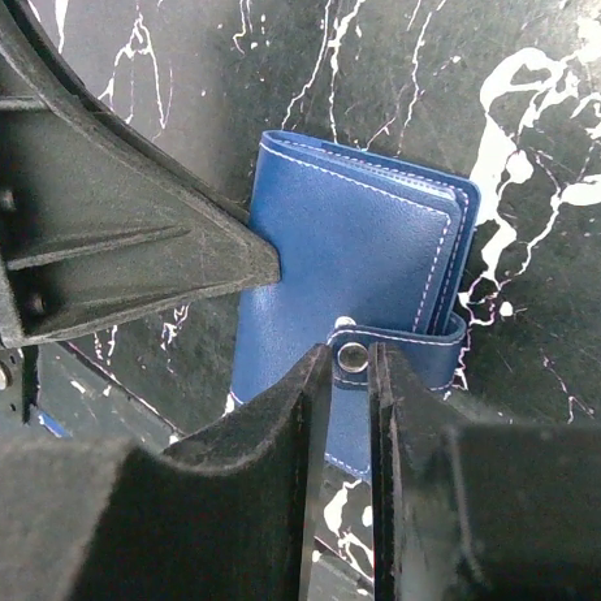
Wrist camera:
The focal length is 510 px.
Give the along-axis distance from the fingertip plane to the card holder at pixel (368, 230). approximately 31 mm
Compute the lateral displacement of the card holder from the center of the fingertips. right 6 mm
